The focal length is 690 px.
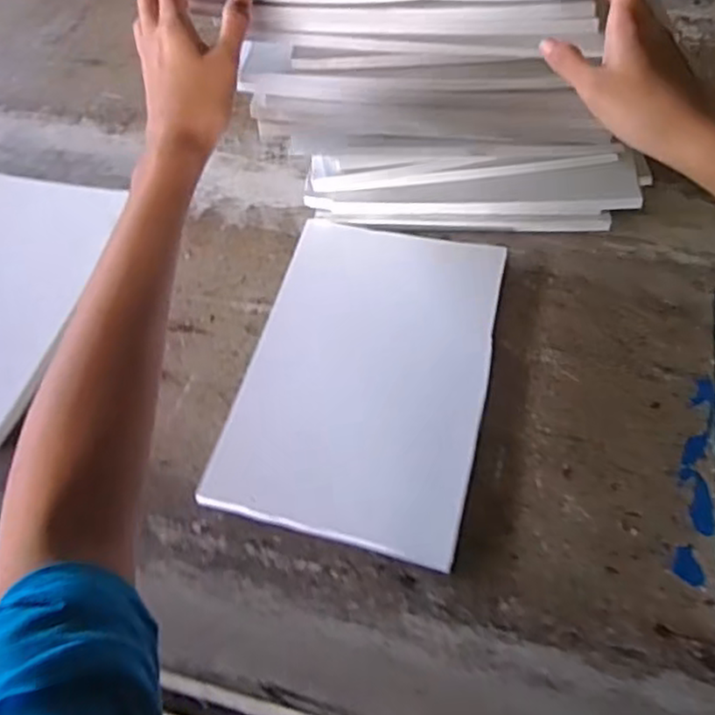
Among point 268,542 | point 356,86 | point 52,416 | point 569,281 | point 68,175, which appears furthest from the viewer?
point 68,175

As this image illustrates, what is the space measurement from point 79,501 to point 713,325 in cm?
50.1

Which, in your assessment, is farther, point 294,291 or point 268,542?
point 294,291

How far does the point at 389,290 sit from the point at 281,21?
0.821ft

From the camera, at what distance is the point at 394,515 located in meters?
0.540

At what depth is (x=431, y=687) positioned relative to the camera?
0.493m

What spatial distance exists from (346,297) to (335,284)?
0.016 metres

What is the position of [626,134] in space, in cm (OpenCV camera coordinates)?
(14.4, -12.0, 34.9)

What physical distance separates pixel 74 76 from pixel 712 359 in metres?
0.753

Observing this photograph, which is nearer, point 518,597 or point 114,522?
point 114,522

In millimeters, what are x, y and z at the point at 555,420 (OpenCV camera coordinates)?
(160, 48, 558)

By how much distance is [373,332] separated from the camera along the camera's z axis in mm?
607

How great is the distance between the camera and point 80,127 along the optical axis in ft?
2.504

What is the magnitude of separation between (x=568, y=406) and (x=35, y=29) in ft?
2.596

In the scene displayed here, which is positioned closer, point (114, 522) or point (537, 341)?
point (114, 522)

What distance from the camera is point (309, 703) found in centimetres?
50.5

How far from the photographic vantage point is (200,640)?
520 millimetres

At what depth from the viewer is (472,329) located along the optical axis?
0.589 m

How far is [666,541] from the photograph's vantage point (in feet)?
1.679

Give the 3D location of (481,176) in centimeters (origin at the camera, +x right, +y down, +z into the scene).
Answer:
(11.2, -16.3, 59.3)

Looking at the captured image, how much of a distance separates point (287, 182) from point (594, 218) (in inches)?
12.18

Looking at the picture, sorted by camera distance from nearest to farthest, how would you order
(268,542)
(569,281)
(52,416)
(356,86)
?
(52,416), (356,86), (268,542), (569,281)

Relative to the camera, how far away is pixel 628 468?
0.536m
